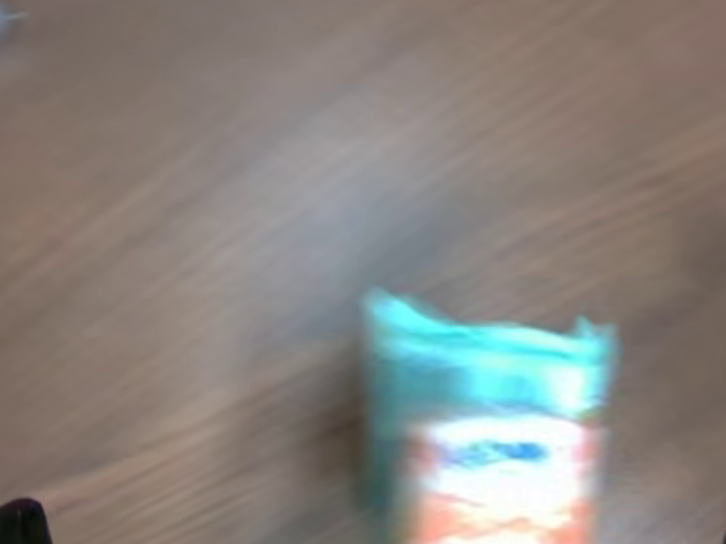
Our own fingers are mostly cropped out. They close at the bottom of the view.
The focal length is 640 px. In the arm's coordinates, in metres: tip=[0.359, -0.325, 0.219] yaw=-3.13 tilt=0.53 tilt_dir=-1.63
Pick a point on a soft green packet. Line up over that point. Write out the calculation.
Soft green packet: at (445, 366)
Where the gripper would land: (356, 412)
Offset right in the image ≈ 0.028 m
Offset up in the image ≈ 0.024 m
Image right, in the arm's axes = (cos(yaw), sin(yaw)) = (cos(-3.13), sin(-3.13)) = (-1.000, -0.012)
Image up, in the arm's axes = (-sin(yaw), cos(yaw)) = (0.012, -1.000)
Move = offset right × image right + offset up × image up = 0.028 × (-1.000, -0.012) + 0.024 × (0.012, -1.000) = (-0.028, -0.024) m
Goal = tip + move = (0.359, -0.325) + (-0.028, -0.024) = (0.331, -0.349) m
Distance to move = √((-0.028)² + (-0.024)²) = 0.037 m
Lined up to begin with (within 0.02 m)? 0.037 ≥ 0.02, so no
